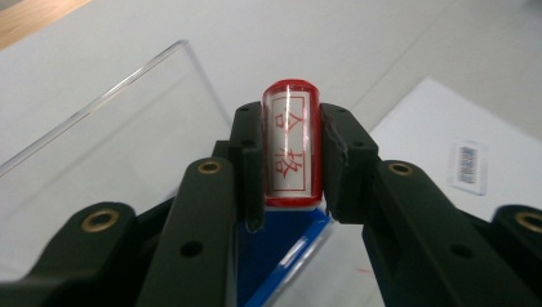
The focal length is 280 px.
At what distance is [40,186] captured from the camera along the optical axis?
0.211 meters

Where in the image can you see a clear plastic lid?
[120, 147]

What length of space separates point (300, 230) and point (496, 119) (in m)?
0.189

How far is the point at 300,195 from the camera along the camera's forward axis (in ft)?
0.328

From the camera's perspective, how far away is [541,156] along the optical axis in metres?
0.212

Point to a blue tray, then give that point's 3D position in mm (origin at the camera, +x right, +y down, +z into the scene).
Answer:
(281,248), at (7, 59, 175)

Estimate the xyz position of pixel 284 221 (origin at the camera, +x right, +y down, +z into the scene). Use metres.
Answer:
(0.009, 0.044, 0.183)

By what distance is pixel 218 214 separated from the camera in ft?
0.204

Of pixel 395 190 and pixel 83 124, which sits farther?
pixel 83 124

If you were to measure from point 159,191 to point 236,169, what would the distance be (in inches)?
5.66

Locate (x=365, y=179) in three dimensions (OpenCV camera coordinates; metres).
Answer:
(0.029, 0.008, 0.085)

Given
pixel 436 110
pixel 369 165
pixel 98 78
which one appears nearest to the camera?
pixel 369 165

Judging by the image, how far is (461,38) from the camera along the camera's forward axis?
0.272 m

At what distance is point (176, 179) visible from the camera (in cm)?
21.2

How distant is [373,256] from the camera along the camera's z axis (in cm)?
8.1

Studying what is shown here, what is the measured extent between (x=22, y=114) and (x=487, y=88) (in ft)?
1.337

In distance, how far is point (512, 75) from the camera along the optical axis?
0.821ft

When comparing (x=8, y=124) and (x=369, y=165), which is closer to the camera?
(x=369, y=165)

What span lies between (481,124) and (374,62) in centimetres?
10.2

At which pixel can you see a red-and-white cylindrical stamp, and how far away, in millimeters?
(291, 145), 102 millimeters
